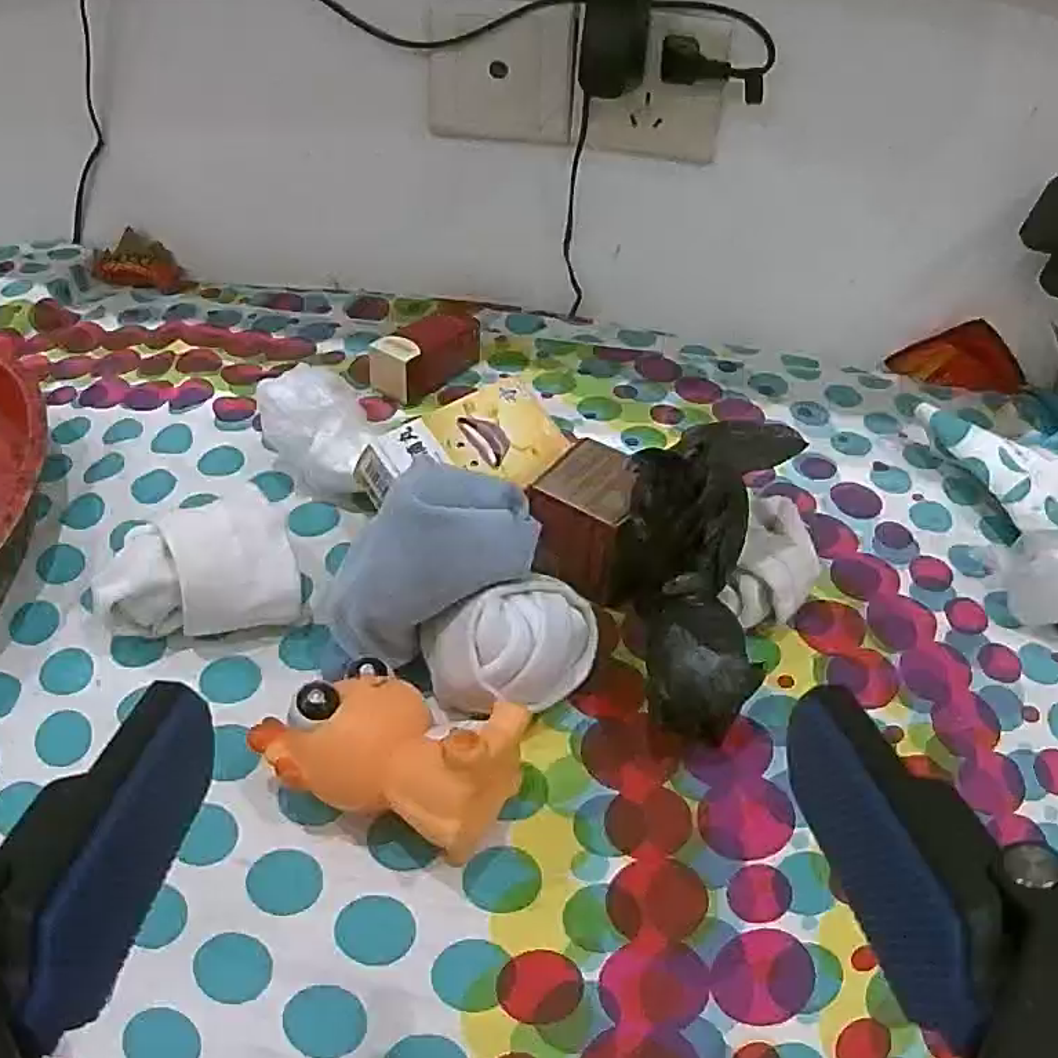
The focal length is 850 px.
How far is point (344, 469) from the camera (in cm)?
37.7
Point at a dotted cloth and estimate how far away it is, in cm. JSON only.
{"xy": [614, 1053], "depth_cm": 19.6}
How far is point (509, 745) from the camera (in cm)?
24.7
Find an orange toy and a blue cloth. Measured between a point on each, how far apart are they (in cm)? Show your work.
Orange toy: pixel (353, 741), depth ~ 23.9 cm
Blue cloth: pixel (444, 535), depth ~ 27.8 cm
Offset across the image ~ 6.4 cm
Depth offset = 27.8 - 23.9 = 3.9 cm
Total distance = sqrt(offset across the image**2 + depth offset**2) = sqrt(6.4**2 + 3.9**2) = 7.5 cm
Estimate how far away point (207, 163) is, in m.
0.54
